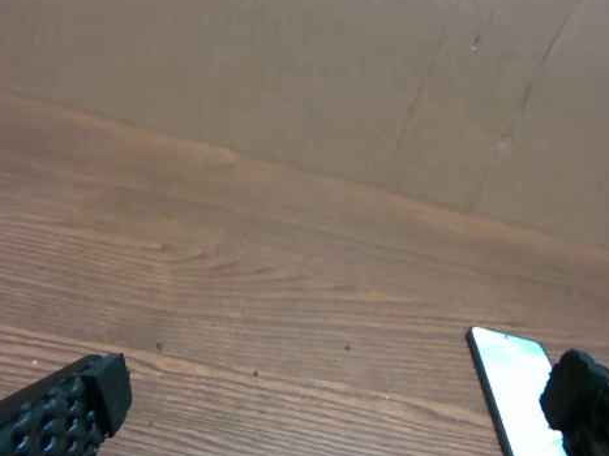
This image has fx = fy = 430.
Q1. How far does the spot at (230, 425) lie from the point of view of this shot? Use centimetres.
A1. 25.9 centimetres

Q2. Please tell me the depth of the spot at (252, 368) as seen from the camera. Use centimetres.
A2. 29.8 centimetres

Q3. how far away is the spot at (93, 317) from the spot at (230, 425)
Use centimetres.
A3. 12.5 centimetres

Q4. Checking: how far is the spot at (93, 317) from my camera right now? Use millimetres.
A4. 301 millimetres

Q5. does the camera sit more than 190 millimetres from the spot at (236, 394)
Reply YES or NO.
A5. YES

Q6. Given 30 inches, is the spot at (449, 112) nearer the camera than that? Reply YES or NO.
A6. YES

